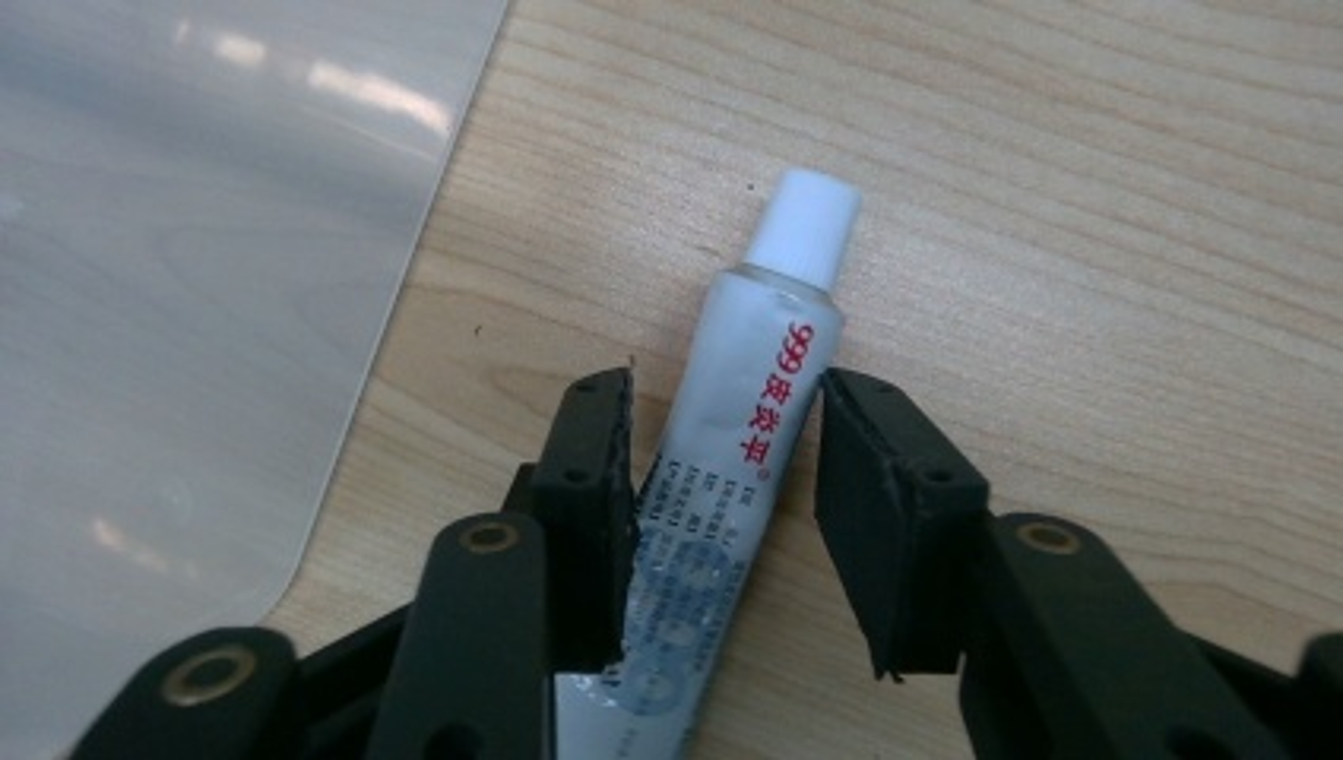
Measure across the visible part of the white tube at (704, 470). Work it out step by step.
Real size ≈ 1.7 cm
Opposite edges: (659, 453), (774, 498)
Apparent size = √((774 - 659)² + (498 - 453)²) = 123 px
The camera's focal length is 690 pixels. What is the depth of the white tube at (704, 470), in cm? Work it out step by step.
Depth = focal length · real size / apparent size = 690 · 1.7 / 123 = 9.5 cm
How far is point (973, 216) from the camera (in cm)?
11.8
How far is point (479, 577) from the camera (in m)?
0.062
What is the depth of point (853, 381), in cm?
9.1
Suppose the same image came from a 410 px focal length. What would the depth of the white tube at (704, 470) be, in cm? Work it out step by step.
Depth = focal length · real size / apparent size = 410 · 1.7 / 123 = 5.7 cm
